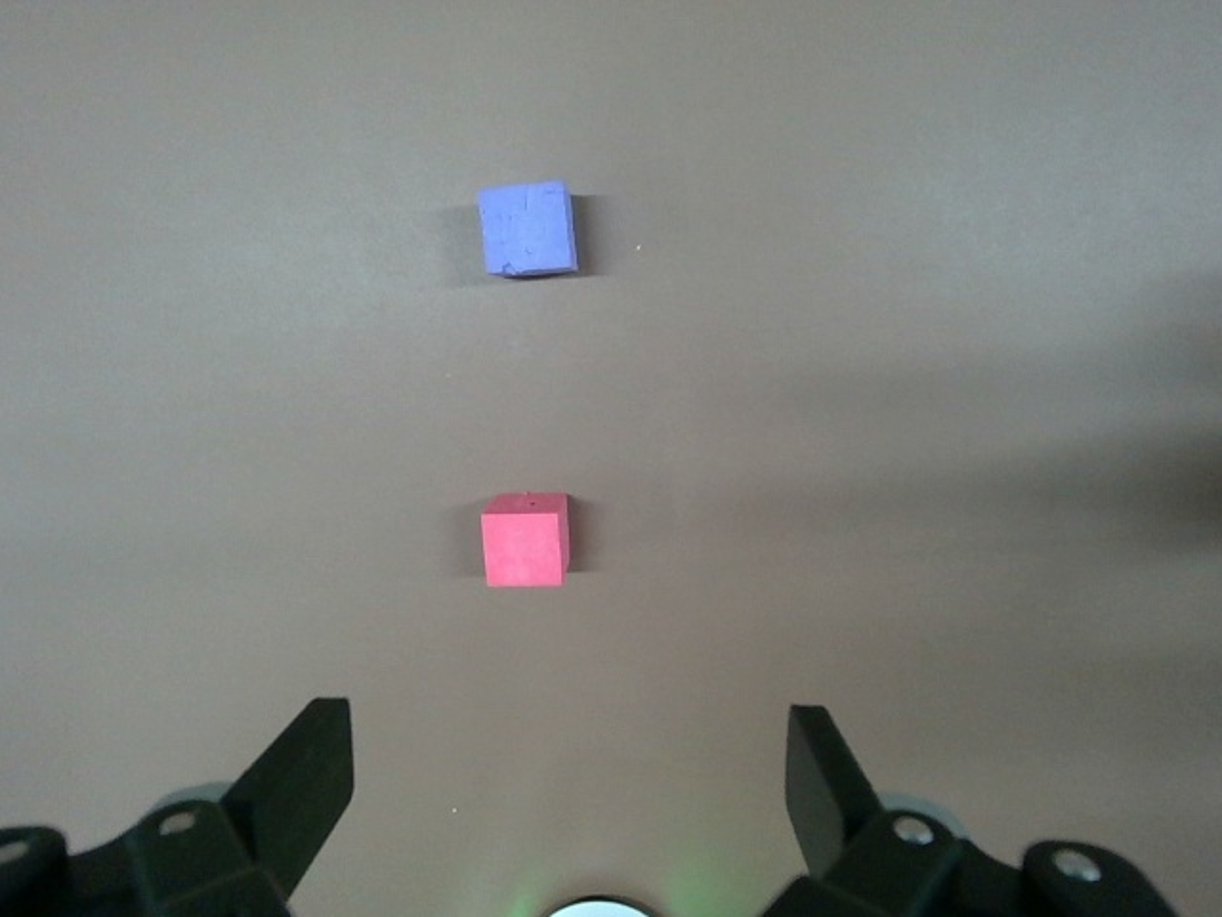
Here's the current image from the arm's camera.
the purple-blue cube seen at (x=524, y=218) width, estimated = 2.5 inches.
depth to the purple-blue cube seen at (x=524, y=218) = 20.5 inches.
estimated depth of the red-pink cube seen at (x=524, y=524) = 22.5 inches.
